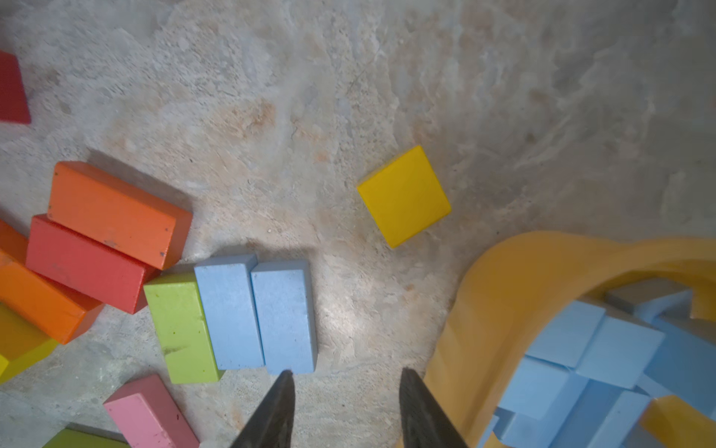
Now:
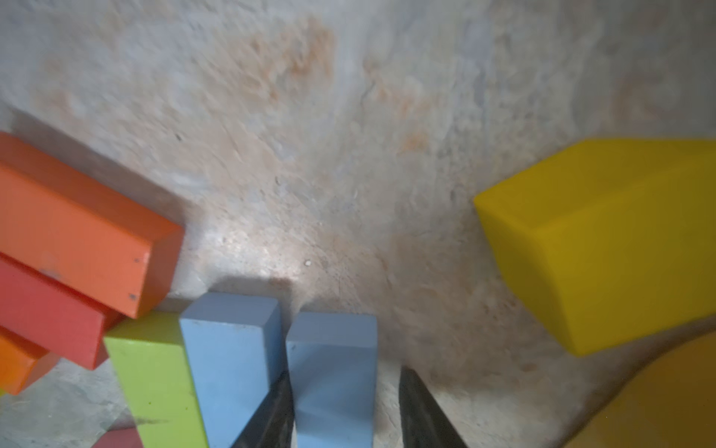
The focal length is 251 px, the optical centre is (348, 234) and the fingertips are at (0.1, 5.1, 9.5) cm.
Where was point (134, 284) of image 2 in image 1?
[164, 245]
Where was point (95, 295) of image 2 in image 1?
[138, 256]
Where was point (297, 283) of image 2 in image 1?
[263, 244]
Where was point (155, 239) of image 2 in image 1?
[178, 216]
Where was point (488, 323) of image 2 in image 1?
[379, 259]
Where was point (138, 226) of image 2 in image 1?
[166, 209]
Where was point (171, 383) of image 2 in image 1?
[187, 315]
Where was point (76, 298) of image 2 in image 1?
[127, 259]
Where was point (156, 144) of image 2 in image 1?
[177, 165]
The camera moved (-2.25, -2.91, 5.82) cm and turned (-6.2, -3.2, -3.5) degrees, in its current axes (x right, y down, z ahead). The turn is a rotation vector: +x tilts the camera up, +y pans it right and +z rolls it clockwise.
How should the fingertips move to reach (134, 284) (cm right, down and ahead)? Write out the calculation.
In image 1: (164, 245)
Lens distortion: small
With the camera's turn undone = (164, 245) rotated by (6.2, 3.2, 3.5) degrees = (185, 207)
Disparity in y = 207 - 284 = -77 px
Pixels from centre = 207 - 234 = -27 px
Depth = (focal length * move down - pixels from centre * move ahead) / disparity = (251 * (-2.91) - (-27) * 5.82) / (-77) = (-730.41 - (-157.14)) / (-77) = -573.27 / (-77) = 7.4 cm
Right of the camera = (x - centre x) * depth / focal length = (134 - 348) * 7.4 / 251 = -6.3 cm
Down from the camera = (y - centre y) * depth / focal length = (284 - 234) * 7.4 / 251 = 1.5 cm
From the fingertips = (right, down, depth) - fingertips = (-6.3, 1.5, 7.4) - (0.1, 5.1, 9.5) = (-6.4, -3.6, -2.1) cm
Would closing now pinch that exact spot? no
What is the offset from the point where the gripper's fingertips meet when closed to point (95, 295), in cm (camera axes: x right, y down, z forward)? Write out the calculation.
In image 1: (138, 256)
Lens distortion: small
With the camera's turn undone = (138, 256) rotated by (6.2, 3.2, 3.5) degrees = (161, 217)
Disparity in y = 217 - 295 = -78 px
Pixels from centre = 217 - 234 = -17 px
Depth = (focal length * move down - pixels from centre * move ahead) / disparity = (251 * (-2.91) - (-17) * 5.82) / (-78) = (-730.41 - (-98.94)) / (-78) = -631.47 / (-78) = 8.1 cm
Right of the camera ~ -8.2 cm
Down from the camera ~ 1.8 cm
From the fingertips = (right, down, depth) - fingertips = (-8.2, 1.8, 8.1) - (0.1, 5.1, 9.5) = (-8.3, -3.3, -1.4) cm
Would closing now pinch that exact spot? no
